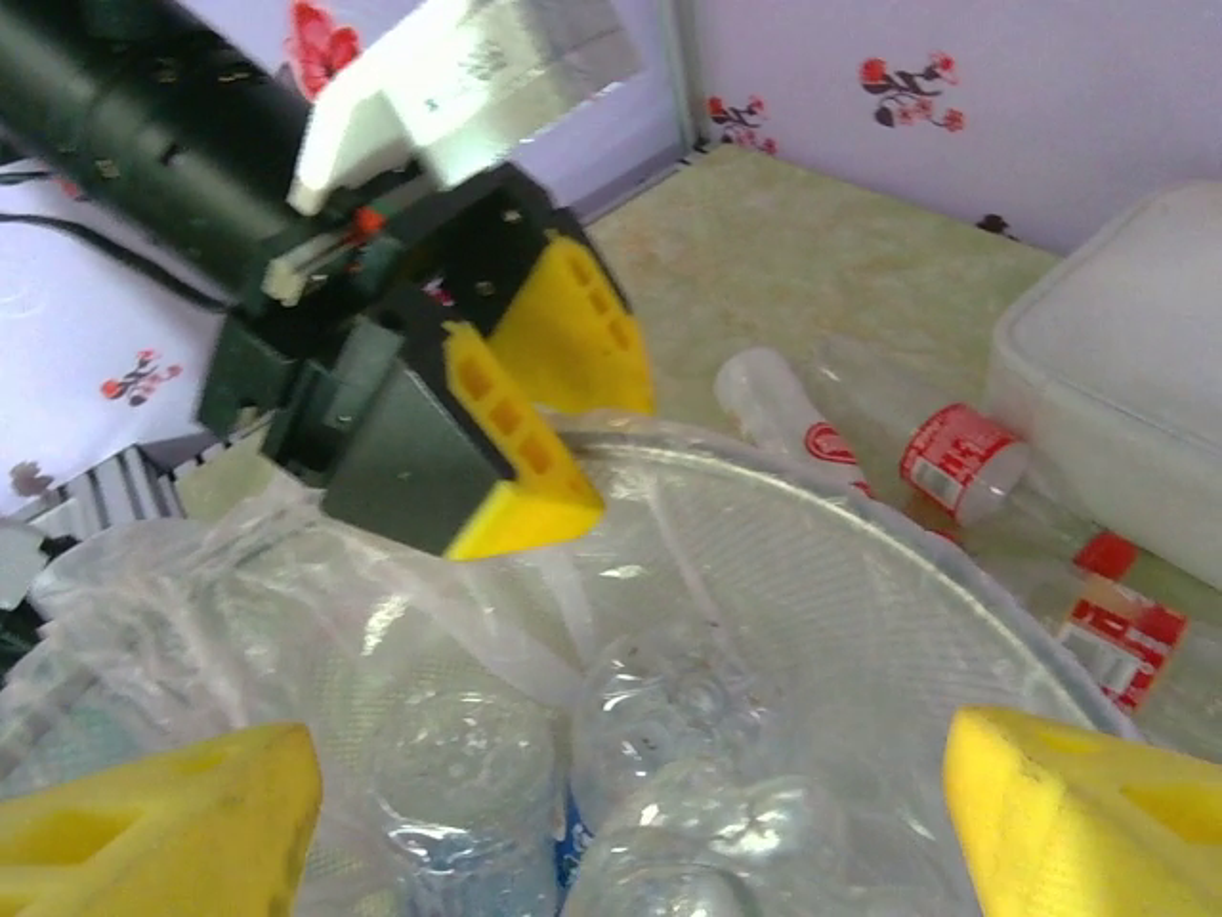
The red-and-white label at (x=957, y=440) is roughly 5.7 cm across.
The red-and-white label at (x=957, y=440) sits 44.2 cm from the camera.
